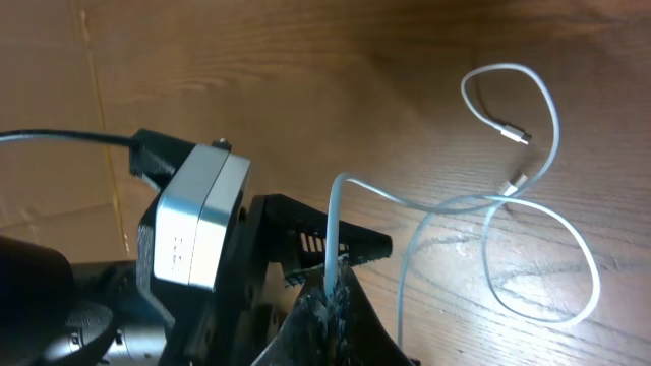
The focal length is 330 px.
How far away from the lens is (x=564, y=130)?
0.881 feet

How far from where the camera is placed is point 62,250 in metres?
0.785

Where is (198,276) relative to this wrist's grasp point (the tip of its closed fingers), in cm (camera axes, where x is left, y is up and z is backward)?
(4.8, -0.2, -3.4)

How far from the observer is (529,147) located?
0.938 ft

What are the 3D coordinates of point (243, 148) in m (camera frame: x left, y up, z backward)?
(0.123, 0.051, -0.515)

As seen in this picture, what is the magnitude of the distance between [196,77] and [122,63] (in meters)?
0.275

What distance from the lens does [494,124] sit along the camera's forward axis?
0.977 ft

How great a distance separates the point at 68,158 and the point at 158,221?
2.809ft

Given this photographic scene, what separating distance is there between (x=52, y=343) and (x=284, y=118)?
348mm

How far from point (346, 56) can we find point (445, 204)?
197 mm

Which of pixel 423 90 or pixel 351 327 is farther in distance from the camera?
pixel 423 90

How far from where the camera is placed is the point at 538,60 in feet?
0.885

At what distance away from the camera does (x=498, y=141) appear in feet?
0.981

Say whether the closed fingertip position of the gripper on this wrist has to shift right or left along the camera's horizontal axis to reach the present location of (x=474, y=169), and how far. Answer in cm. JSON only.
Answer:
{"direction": "right", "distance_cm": 14.6}

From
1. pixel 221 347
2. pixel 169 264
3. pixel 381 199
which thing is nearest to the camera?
pixel 169 264

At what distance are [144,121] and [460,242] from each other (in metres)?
0.653

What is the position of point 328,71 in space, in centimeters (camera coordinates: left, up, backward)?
(-0.7, 13.1, -39.5)

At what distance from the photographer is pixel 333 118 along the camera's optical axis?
0.404 m

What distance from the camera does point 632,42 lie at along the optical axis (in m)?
0.236

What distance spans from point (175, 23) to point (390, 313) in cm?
56.9

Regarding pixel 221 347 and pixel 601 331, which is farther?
pixel 601 331

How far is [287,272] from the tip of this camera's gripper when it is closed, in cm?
12.3

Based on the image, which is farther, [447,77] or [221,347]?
[447,77]

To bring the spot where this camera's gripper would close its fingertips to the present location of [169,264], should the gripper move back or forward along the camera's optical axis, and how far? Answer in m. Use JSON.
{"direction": "forward", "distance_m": 0.031}

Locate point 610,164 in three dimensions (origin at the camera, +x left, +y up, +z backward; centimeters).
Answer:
(-22.5, 1.4, -25.5)

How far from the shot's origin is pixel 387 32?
0.342m

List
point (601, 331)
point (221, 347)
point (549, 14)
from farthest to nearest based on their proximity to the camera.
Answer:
point (601, 331) → point (549, 14) → point (221, 347)
